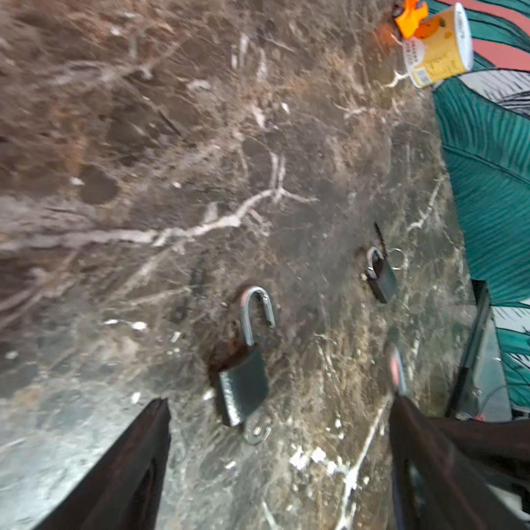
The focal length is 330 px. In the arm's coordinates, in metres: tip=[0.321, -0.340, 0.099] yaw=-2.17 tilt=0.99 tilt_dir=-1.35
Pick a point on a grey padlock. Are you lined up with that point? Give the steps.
Grey padlock: pixel (242, 382)
Spot straight below the gripper: (141, 373)
Gap right in the picture ≈ 0.051 m
Gap up in the picture ≈ -0.010 m
Picture right, in the arm's axes = (cos(yaw), sin(yaw)) = (cos(-2.17), sin(-2.17)) = (-0.564, -0.826)
Picture up, in the arm's axes = (-sin(yaw), cos(yaw)) = (0.826, -0.564)
Move = gap right × picture right + gap up × picture up = 0.051 × (-0.564, -0.826) + (-0.010) × (0.826, -0.564) = (-0.037, -0.036) m
New position = tip + move = (0.321, -0.340) + (-0.037, -0.036) = (0.284, -0.376) m
Distance to move = √((-0.037)² + (-0.036)²) = 0.052 m
Lined up (within 0.02 m)? 0.052 ≥ 0.02, so no
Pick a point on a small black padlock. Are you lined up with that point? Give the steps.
Small black padlock: pixel (381, 278)
Spot straight below the gripper: (141, 373)
Gap right in the picture ≈ 0.219 m
Gap up in the picture ≈ 0.046 m
Picture right, in the arm's axes = (cos(yaw), sin(yaw)) = (cos(-2.17), sin(-2.17)) = (-0.564, -0.826)
Picture up, in the arm's axes = (-sin(yaw), cos(yaw)) = (0.826, -0.564)
Move = gap right × picture right + gap up × picture up = 0.219 × (-0.564, -0.826) + 0.046 × (0.826, -0.564) = (-0.086, -0.207) m
New position = tip + move = (0.321, -0.340) + (-0.086, -0.207) = (0.235, -0.547) m
Distance to move = √((-0.086)² + (-0.207)²) = 0.224 m
Lined up (within 0.02 m)? 0.224 ≥ 0.02, so no
